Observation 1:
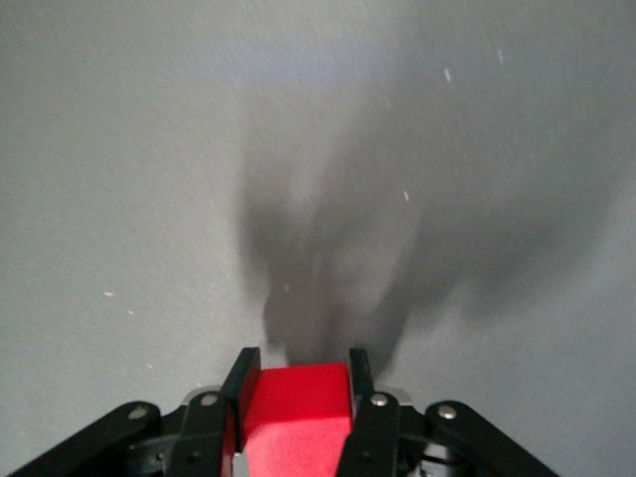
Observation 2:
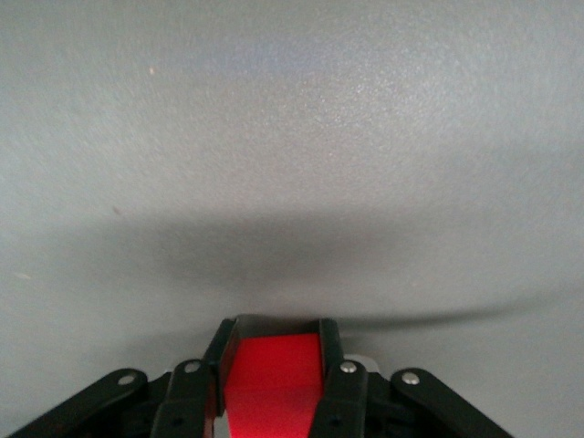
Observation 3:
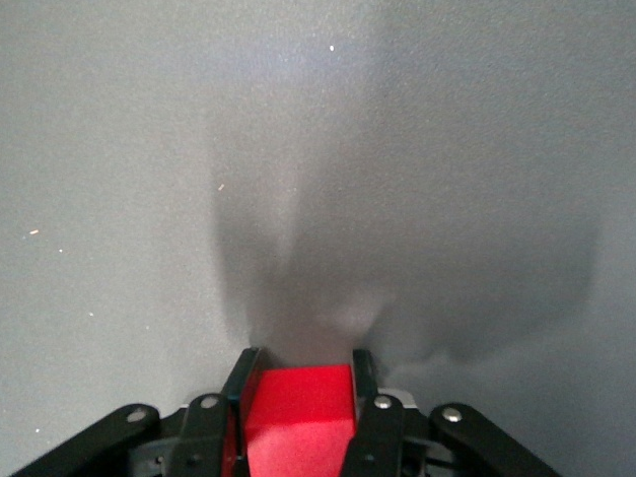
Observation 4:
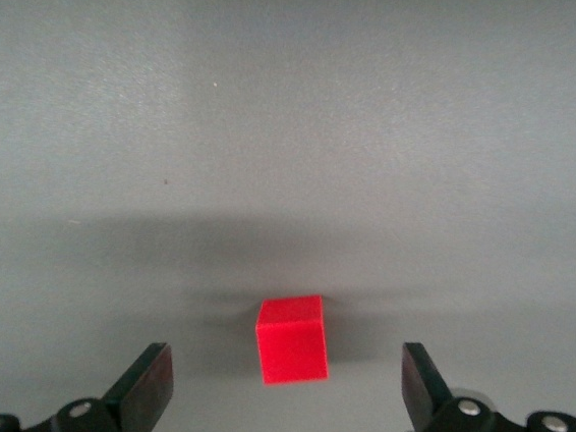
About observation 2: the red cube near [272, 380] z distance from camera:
12.2 cm
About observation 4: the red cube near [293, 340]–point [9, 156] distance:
19.1 cm
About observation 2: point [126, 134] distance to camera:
14.8 cm
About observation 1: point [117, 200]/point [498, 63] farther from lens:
point [117, 200]
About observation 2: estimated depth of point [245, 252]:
15.3 cm
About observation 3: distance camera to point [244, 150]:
13.8 cm
